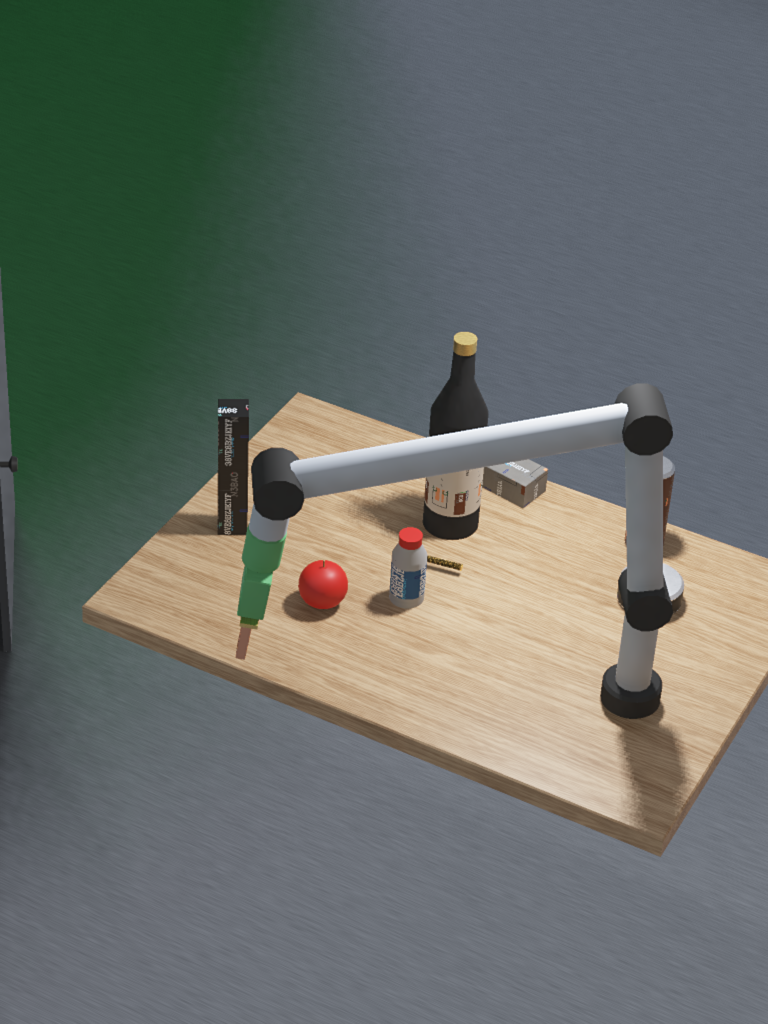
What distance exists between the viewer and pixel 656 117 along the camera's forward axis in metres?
5.847

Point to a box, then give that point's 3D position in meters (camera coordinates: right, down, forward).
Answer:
(516,481), at (0.180, -0.042, 3.259)

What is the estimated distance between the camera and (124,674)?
13.723ft

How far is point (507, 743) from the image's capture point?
2.911 m

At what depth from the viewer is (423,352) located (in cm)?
500.5

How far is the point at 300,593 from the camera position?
3.077 meters

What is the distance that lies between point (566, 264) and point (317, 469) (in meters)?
2.716

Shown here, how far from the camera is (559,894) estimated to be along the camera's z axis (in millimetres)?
3824

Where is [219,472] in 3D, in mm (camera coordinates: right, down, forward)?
(-215, -52, 3135)

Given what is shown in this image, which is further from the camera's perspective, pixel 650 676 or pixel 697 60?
pixel 697 60

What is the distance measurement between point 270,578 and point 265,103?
3239 millimetres

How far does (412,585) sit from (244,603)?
1.194ft

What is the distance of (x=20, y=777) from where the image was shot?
3.973m

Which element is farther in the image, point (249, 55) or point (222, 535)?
point (249, 55)

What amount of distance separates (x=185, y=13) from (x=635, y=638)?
3.665 metres

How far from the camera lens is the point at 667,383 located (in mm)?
4957

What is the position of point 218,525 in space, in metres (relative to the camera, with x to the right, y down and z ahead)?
(-0.220, 0.018, 3.189)
